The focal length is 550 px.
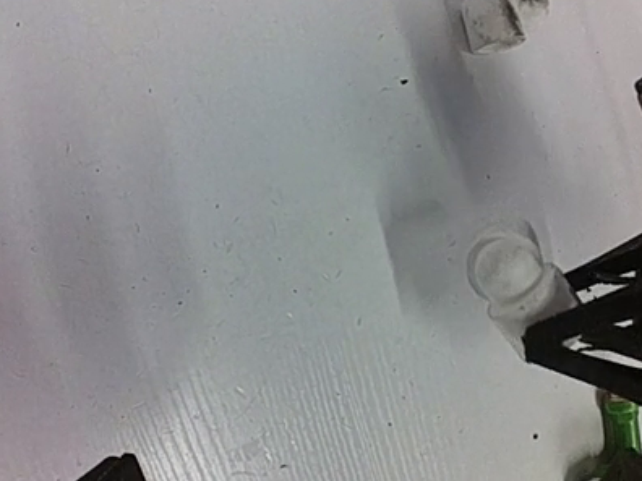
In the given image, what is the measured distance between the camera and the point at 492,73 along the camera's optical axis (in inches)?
12.61

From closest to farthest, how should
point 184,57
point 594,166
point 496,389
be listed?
point 184,57, point 496,389, point 594,166

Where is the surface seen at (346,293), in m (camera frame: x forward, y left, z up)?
(0.253, -0.011, -0.025)

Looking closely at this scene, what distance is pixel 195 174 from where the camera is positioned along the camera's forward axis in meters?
0.226

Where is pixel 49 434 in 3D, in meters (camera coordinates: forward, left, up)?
(0.185, 0.104, -0.074)

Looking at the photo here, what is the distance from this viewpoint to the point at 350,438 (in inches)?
9.64

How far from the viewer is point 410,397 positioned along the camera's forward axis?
263 mm

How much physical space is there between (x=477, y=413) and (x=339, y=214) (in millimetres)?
133

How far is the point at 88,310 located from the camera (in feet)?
0.653

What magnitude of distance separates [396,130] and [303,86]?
0.181 ft

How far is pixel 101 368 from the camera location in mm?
199

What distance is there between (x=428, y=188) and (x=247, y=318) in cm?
11.9

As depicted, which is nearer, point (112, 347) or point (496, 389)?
point (112, 347)

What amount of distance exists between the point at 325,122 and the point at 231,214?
0.216 feet

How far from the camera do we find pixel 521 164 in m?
0.322

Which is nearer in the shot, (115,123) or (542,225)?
(115,123)

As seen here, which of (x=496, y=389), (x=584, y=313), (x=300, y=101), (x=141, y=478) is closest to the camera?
(x=141, y=478)

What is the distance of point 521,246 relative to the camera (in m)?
0.220

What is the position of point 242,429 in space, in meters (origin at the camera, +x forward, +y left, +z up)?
(0.222, 0.034, -0.079)

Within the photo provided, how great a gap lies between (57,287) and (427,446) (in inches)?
7.44

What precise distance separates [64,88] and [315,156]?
0.117 m

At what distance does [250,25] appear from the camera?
0.245m

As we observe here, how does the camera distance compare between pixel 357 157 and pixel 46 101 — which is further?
pixel 357 157
